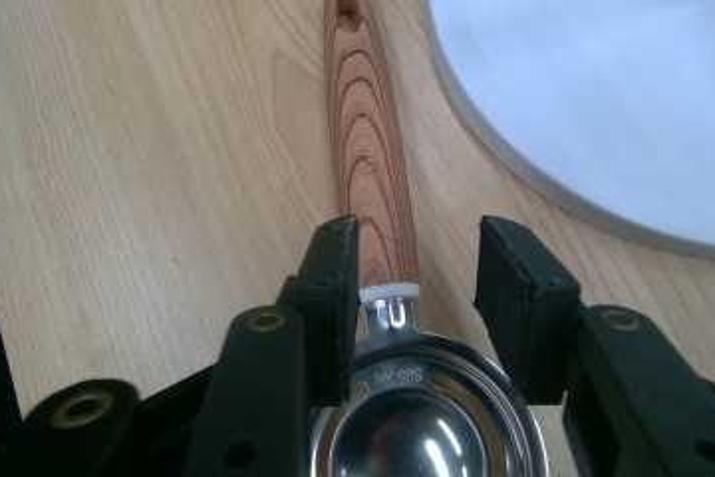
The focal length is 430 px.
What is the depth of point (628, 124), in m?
0.139
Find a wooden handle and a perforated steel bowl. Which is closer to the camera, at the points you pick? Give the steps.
Wooden handle: at (366, 150), depth ≈ 13.7 cm
Perforated steel bowl: at (422, 426), depth ≈ 9.7 cm
Compare the depths: 9.7 < 13.7
Closer to the camera: perforated steel bowl
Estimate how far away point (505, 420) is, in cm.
9.6
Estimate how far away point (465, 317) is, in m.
0.137
